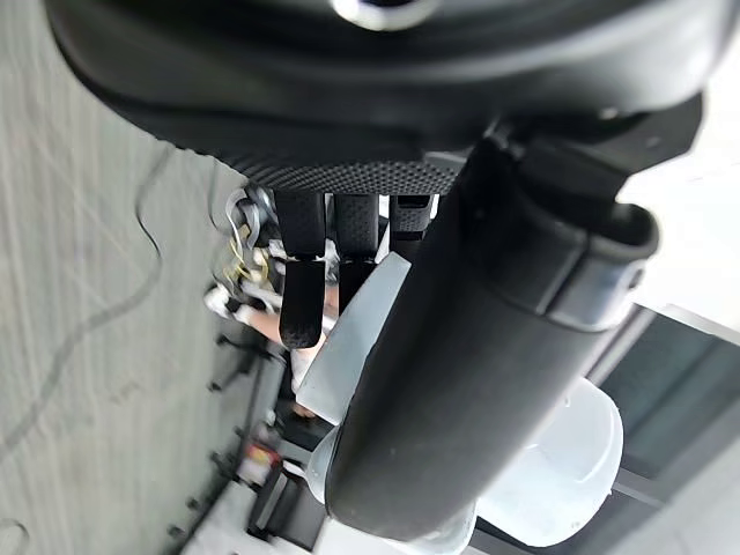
Operator: Estimate the camera's range to the point at column 177, row 128.
a. 5cm
b. 10cm
Robot: a.
Operator: Estimate the camera's range to the point at column 526, row 453.
a. 21cm
b. 15cm
Robot: b.
Operator: Estimate the camera's range to the point at column 406, row 474.
a. 6cm
b. 4cm
Robot: a.
Operator: Estimate the camera's range to the point at column 709, row 217.
a. 132cm
b. 57cm
c. 201cm
d. 87cm
Robot: d.
Operator: Estimate the camera's range to the point at column 164, row 157.
a. 49cm
b. 105cm
Robot: b.
Operator: Estimate the camera's range to the point at column 368, row 278.
a. 20cm
b. 13cm
Robot: b.
Operator: Based on this photo, what's the distance between the point at column 164, row 157 and the point at column 709, row 217?
a. 299cm
b. 152cm
Robot: b.
